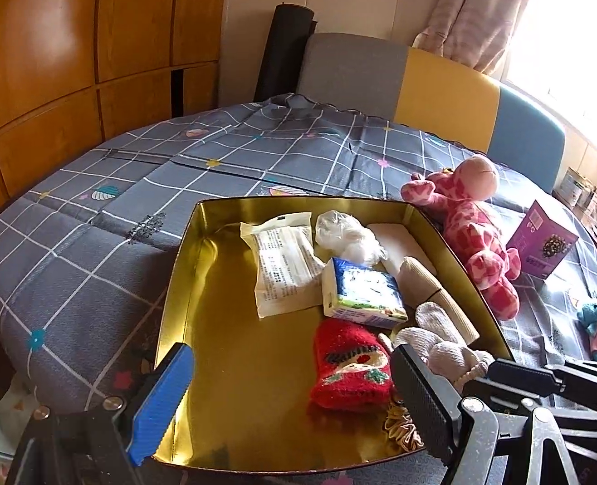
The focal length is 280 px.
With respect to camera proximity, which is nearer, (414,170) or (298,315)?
(298,315)

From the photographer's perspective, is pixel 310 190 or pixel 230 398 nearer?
pixel 230 398

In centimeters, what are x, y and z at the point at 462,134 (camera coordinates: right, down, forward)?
(59.7, -41.0, 83.9)

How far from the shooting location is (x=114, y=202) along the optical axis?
0.373 m

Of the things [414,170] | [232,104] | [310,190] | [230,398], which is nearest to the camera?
[230,398]

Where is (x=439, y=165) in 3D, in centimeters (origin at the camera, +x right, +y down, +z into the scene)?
(36.5, -20.6, 64.3)

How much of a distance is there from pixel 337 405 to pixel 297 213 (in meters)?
0.209

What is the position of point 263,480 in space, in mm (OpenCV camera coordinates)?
(-23, 161, 137)

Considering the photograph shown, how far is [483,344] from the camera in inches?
8.10

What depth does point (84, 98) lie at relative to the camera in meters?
0.562

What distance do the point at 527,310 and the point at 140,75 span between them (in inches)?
47.91

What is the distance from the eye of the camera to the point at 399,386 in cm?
9.6

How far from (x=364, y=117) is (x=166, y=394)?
91.6 centimetres

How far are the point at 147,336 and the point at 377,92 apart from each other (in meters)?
1.008

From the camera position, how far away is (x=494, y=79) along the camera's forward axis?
76.4cm

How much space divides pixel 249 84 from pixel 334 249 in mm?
1255

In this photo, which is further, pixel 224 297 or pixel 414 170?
pixel 414 170

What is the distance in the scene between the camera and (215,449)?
150 mm

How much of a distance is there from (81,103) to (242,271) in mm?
783

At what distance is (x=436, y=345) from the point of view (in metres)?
0.190

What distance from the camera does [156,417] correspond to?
0.068 metres

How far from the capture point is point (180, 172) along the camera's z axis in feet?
1.517

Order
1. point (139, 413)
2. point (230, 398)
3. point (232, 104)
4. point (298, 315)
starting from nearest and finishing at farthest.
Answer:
1. point (139, 413)
2. point (230, 398)
3. point (298, 315)
4. point (232, 104)
